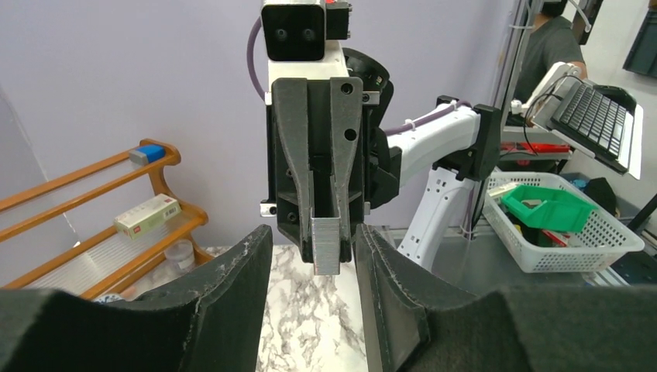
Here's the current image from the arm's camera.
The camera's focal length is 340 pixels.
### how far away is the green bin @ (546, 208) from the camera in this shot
The camera is 840 mm from the green bin @ (546, 208).

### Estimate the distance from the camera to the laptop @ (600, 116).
Around 667 mm.

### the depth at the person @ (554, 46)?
The camera is 1320 mm from the person @ (554, 46).

